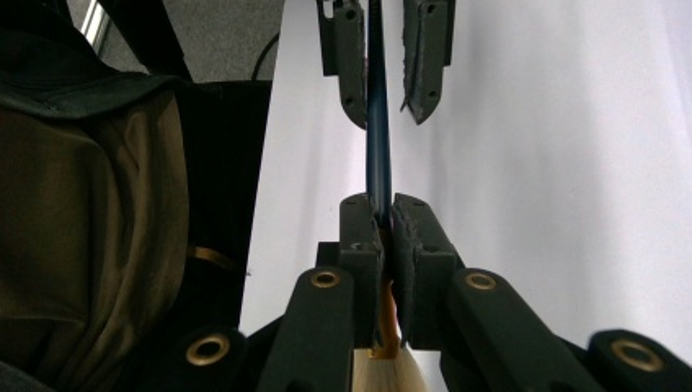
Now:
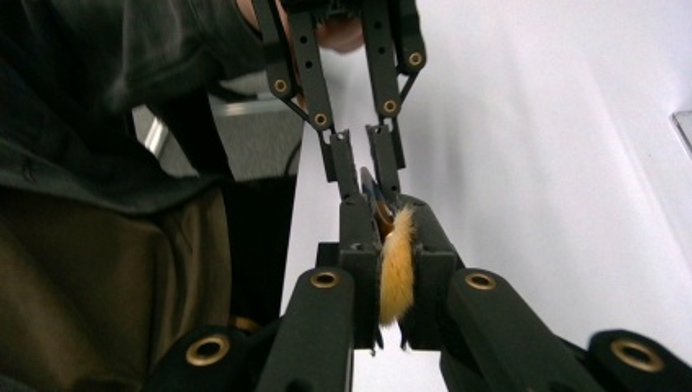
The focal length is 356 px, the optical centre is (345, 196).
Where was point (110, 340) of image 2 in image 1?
[34, 275]
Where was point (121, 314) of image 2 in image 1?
[48, 244]
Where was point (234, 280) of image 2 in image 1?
[192, 204]
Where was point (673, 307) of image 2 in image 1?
out of view
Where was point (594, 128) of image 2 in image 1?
[646, 59]
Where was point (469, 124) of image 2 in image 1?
[494, 39]
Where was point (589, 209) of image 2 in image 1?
[625, 161]
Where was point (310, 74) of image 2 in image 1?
moved
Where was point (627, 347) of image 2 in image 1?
on the gripper
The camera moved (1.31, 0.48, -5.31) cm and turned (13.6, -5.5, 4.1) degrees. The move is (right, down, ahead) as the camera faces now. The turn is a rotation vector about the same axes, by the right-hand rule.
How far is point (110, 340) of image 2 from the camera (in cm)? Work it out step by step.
Same point in image 1: (34, 275)
Lens distortion: small
Corrected for the turn = (34, 275) rotated by (-13.6, 5.5, -4.1) degrees = (75, 382)
Disparity in y = 382 - 340 = 42 px
Pixels from centre = 382 - 196 = 186 px
Depth = (focal length * move down - pixels from centre * move ahead) / disparity = (356 * 0.48 - 186 * (-5.31)) / 42 = (170.88 - (-987.66)) / 42 = 1158.54 / 42 = 27.6 cm
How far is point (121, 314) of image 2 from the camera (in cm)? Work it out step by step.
Same point in image 1: (48, 244)
Lens distortion: small
Corrected for the turn = (48, 244) rotated by (-13.6, 5.5, -4.1) degrees = (92, 348)
Disparity in y = 348 - 314 = 34 px
Pixels from centre = 348 - 196 = 152 px
Depth = (focal length * move down - pixels from centre * move ahead) / disparity = (356 * 0.48 - 152 * (-5.31)) / 34 = (170.88 - (-807.12)) / 34 = 978 / 34 = 28.8 cm
